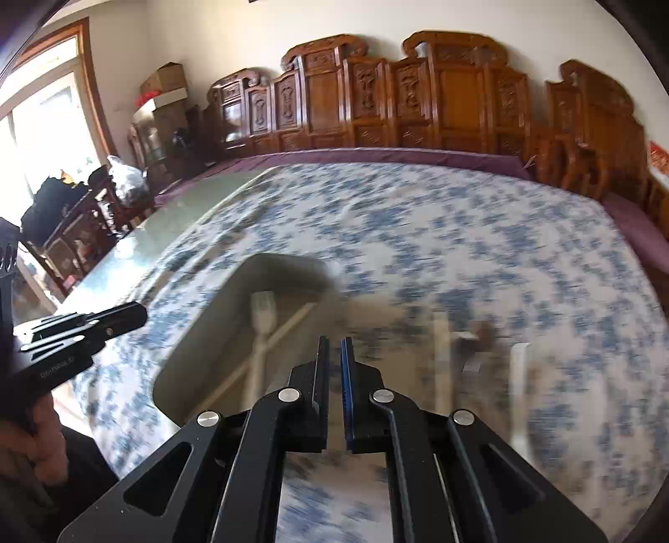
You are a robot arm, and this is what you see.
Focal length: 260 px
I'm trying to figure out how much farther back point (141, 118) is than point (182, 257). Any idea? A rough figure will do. The gap is 31 in.
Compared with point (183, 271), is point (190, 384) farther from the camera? No
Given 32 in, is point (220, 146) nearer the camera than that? No
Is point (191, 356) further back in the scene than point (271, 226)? No
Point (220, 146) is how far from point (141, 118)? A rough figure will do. About 29 in apart.
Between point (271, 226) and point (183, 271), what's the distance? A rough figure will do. Roughly 7 in.
